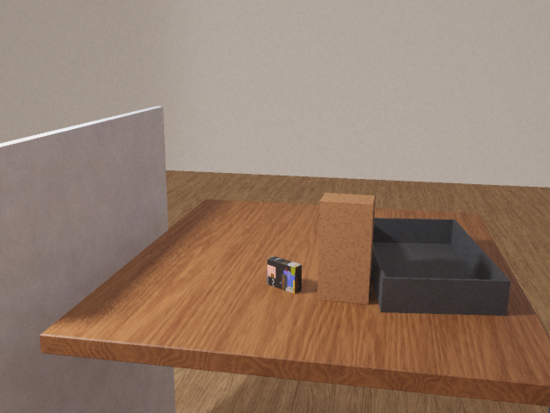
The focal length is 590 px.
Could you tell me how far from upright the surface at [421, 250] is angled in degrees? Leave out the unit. 90
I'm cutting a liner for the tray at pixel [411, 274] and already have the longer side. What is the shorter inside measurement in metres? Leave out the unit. 0.176
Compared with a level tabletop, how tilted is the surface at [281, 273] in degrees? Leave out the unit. 90
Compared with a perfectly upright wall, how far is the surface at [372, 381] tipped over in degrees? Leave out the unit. 0
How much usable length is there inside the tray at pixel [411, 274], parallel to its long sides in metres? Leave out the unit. 0.316
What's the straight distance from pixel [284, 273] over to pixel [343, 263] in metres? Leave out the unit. 0.104
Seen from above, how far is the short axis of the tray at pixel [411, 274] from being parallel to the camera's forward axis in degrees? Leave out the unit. 87
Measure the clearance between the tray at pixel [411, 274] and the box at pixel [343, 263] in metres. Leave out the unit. 0.007
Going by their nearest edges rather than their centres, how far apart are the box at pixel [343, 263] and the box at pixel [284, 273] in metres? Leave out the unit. 0.030
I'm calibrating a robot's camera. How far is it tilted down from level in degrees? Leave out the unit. 15
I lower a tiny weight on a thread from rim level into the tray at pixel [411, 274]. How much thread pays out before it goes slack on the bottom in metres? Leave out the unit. 0.050
